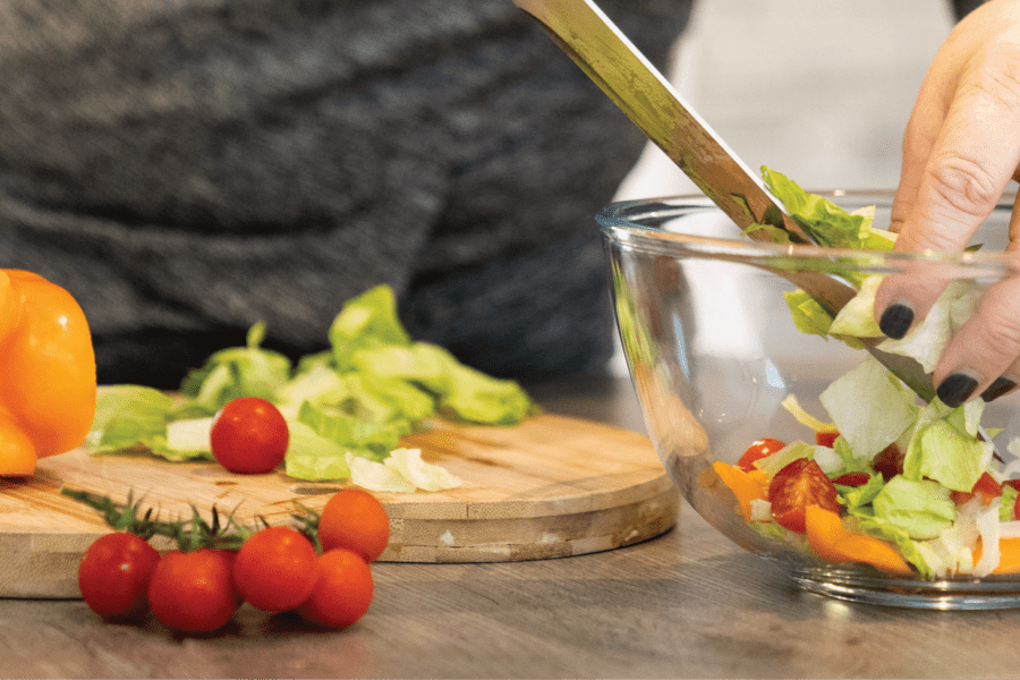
[request] Depth reading at the orange bell pepper at (848, 543)?
[reply] Maybe 22.2 inches.
[request] Work out how far the cherry tomato at (117, 576) is from the sliced tomato at (800, 493).
[reply] Roughly 9.7 inches.
[request] Guess how far the sliced tomato at (800, 493) is from the lens.
[reply] Its depth is about 22.4 inches.
[request] I'm checking: the tomato cluster at (244, 572) further than 13 inches from the camera? Reply YES or NO.
[reply] YES
[request] Please tell me the depth of the point at (81, 355) as seen from the camera.
[reply] I'd say 26.2 inches.
[request] Could you work out the distance between the orange bell pepper at (848, 543) and the tomato cluster at (244, 572)?
[reply] Close to 8.5 inches.
[request] how about the point at (28, 577), is it farther than 56 inches from the camera
Reply YES or NO.
[reply] NO
[request] i need the depth for the cherry tomato at (117, 576)
[reply] 21.4 inches.
